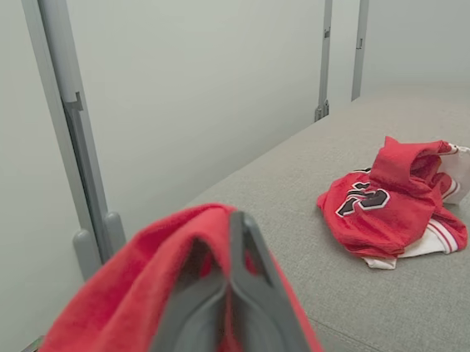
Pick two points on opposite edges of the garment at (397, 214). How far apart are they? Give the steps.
Actual size ≈ 14.4 cm
Endpoints: (394, 266), (402, 144)
Size in pixels = √((402 − 394)² + (266 − 144)²) = 122 px
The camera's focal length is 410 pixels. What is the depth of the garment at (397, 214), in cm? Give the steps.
Depth = focal length × actual size / size in pixels = 410 × 14.4 / 122 = 48.4 cm
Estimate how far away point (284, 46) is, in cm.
129.4
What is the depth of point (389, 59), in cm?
141.6
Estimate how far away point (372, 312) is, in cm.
43.1
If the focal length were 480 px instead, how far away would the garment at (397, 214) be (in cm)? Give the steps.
Depth = focal length × actual size / size in pixels = 480 × 14.4 / 122 = 56.7 cm
